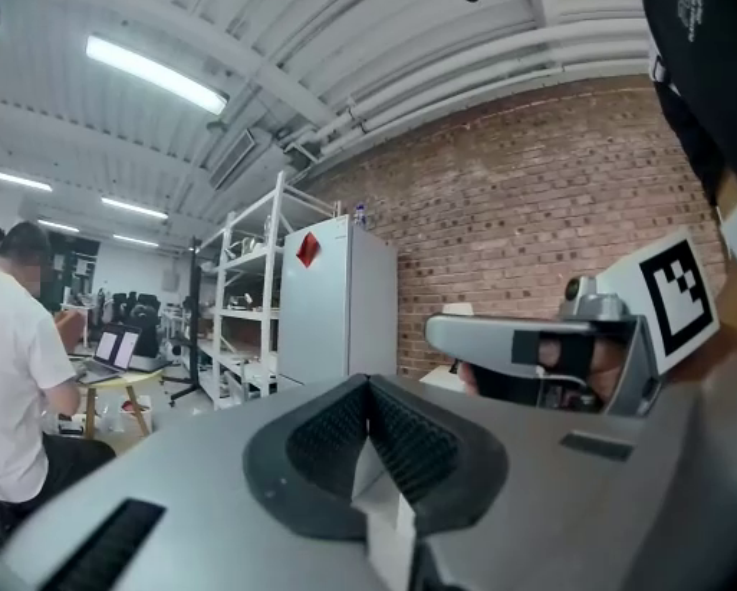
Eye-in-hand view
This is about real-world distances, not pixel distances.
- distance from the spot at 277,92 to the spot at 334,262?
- 153.8 centimeters
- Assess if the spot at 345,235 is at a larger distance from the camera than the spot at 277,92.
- No
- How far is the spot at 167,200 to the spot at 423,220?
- 441.5 centimeters
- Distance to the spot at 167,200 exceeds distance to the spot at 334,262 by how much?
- 179.1 centimeters
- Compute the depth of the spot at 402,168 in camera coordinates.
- 151.0 centimeters
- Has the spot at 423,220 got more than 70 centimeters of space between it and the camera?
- Yes
